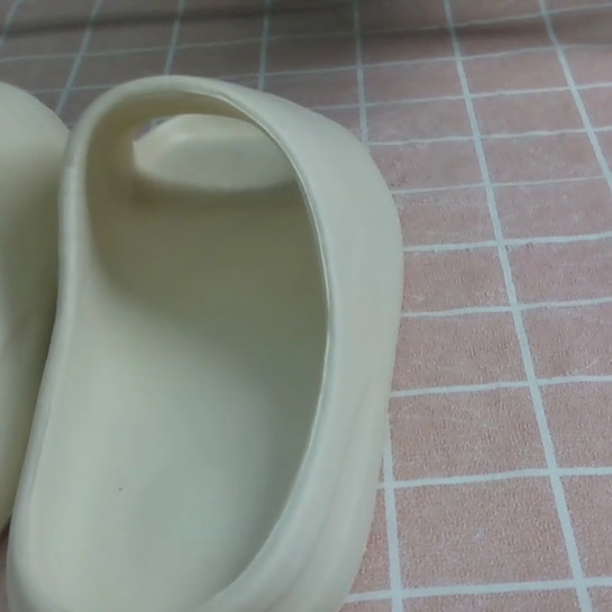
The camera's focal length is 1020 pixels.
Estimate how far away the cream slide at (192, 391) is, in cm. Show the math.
True size: about 9.9 cm
Opposite edges: (44, 370), (386, 419)
Size in pixels = sqrt((386 - 44)^2 + (419 - 370)^2) = 345 px
Distance from the camera = focal length * true size / size in pixels = 1020 * 9.9 / 345 = 29.3 cm
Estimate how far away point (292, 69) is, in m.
0.497
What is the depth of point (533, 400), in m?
0.323
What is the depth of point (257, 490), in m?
0.279
